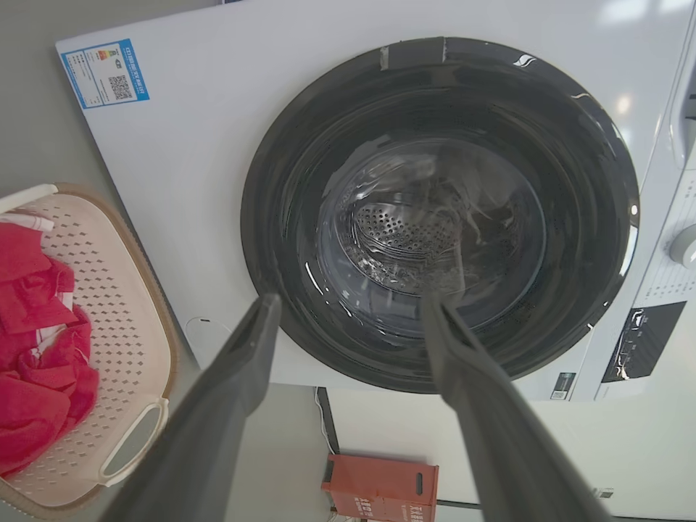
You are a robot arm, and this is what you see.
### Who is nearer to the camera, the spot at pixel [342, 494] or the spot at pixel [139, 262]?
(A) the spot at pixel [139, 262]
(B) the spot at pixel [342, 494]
A

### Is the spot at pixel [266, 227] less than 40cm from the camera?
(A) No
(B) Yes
A

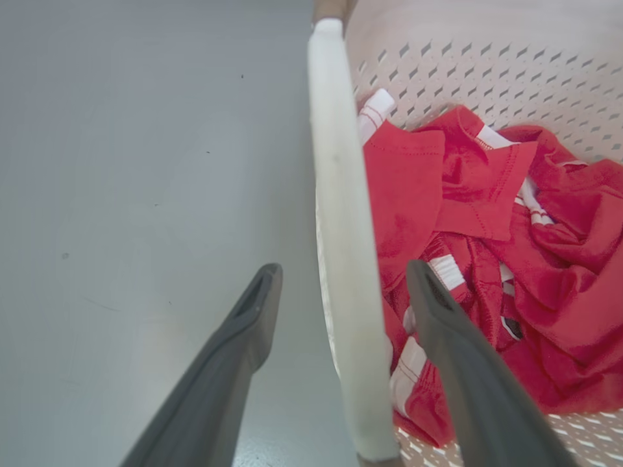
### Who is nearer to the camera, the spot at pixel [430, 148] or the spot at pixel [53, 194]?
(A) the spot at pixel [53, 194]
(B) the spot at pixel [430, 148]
B

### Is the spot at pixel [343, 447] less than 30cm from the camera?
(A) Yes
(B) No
A

